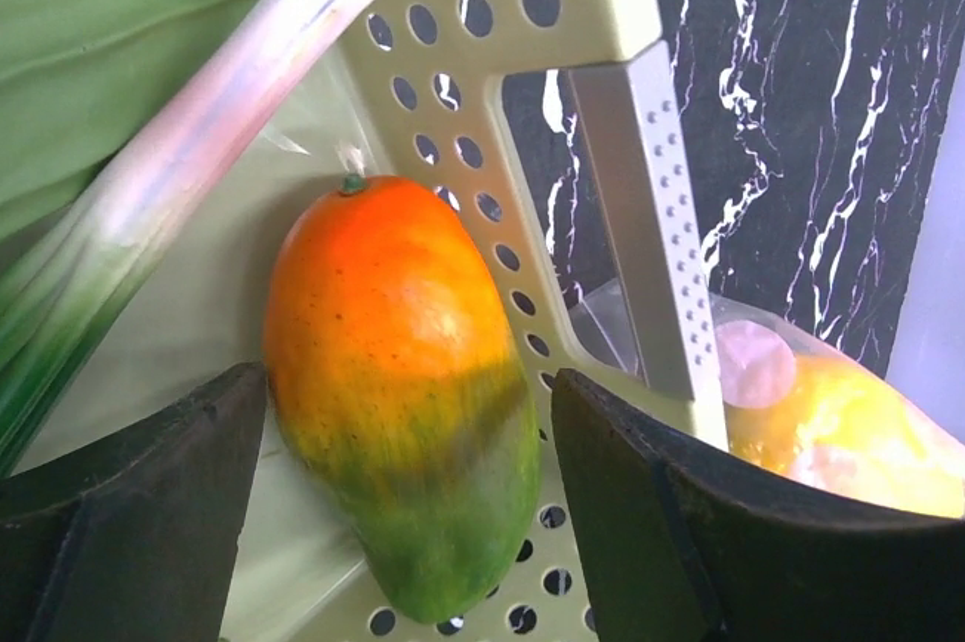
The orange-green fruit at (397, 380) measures 6 centimeters across.
